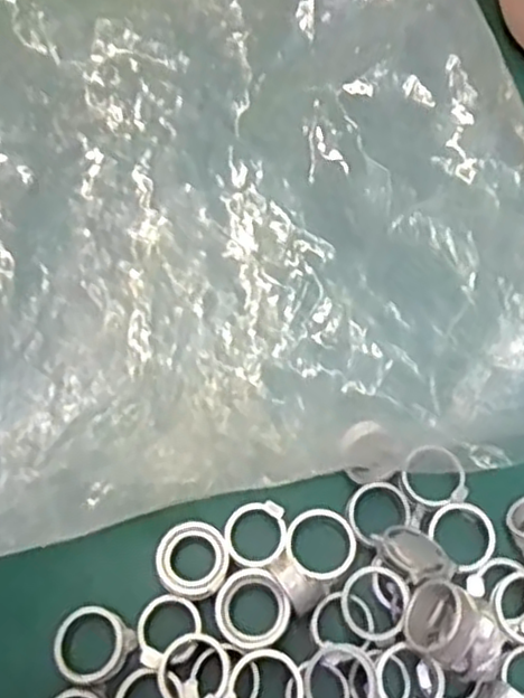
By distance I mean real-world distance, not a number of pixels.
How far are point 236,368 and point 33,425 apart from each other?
89 mm

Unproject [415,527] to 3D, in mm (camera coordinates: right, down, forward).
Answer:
(61, 70, 318)

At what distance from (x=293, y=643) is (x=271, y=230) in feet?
0.596

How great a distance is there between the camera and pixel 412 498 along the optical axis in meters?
0.322

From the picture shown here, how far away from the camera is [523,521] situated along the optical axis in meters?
0.322

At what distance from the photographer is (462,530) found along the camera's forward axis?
32.3cm

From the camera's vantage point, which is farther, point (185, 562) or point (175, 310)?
point (175, 310)

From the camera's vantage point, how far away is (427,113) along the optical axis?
37.7 cm

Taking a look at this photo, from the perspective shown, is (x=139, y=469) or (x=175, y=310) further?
(x=175, y=310)

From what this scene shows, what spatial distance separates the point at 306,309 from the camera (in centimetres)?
36.0

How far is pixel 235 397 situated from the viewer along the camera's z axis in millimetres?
343

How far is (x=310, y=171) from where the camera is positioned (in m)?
0.386

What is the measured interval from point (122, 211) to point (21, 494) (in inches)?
5.54

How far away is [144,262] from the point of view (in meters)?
0.375

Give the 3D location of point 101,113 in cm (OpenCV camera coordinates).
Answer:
(-8.3, -12.2, 40.4)

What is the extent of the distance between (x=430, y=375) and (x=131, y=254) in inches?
5.91

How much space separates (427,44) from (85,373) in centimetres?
23.5

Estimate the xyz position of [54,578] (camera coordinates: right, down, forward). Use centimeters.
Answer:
(-7.9, 8.7, 31.1)

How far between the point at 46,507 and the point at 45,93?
22.0 centimetres

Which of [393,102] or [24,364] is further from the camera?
[393,102]

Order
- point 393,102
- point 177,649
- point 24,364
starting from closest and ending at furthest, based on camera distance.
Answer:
point 177,649, point 24,364, point 393,102

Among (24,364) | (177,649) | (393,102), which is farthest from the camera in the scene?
(393,102)

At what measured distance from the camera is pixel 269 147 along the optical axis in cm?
39.7
